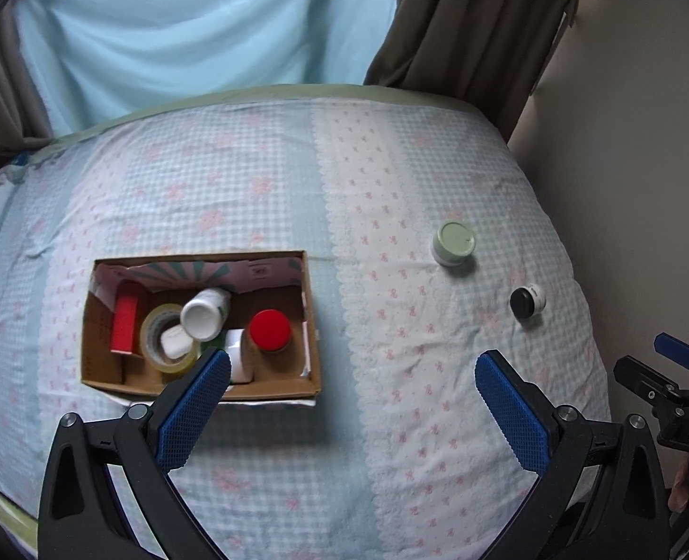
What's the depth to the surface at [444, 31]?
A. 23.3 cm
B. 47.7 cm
B. 47.7 cm
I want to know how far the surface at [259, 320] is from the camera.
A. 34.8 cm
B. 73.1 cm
A. 34.8 cm
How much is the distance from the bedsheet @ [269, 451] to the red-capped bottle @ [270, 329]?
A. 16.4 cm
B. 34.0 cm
A. 16.4 cm
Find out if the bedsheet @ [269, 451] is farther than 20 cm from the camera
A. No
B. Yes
B. Yes
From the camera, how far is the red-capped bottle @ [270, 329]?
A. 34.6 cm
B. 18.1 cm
A. 34.6 cm
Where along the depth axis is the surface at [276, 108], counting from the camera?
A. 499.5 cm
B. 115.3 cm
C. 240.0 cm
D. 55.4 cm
D. 55.4 cm
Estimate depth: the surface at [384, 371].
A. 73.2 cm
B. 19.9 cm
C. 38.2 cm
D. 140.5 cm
C. 38.2 cm
